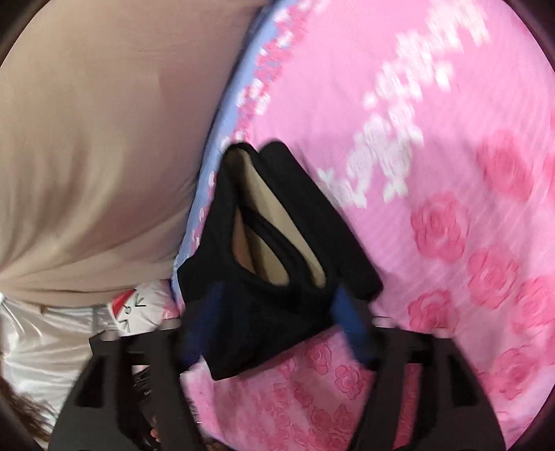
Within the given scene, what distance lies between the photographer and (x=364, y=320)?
7.4 centimetres

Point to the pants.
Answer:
(278, 305)

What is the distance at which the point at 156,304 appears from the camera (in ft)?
2.512

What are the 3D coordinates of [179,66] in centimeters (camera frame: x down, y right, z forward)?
(-25.9, -15.3, 25.2)

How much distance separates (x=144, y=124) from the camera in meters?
0.293

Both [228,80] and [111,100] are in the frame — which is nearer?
[111,100]

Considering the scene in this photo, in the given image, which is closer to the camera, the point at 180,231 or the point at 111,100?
the point at 111,100

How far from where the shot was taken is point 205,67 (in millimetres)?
282

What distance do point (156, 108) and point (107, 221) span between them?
270 millimetres

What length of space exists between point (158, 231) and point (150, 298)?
443 mm

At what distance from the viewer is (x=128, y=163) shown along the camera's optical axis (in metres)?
0.325

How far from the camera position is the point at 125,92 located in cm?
22.7

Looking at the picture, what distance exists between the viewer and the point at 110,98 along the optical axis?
0.216 metres

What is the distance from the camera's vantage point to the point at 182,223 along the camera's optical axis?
21.73 inches

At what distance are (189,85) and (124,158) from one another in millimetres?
177

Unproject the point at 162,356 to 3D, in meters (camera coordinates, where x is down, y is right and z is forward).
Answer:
(0.042, -0.036, 0.053)

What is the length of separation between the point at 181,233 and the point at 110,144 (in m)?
0.342

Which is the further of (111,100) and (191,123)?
(191,123)
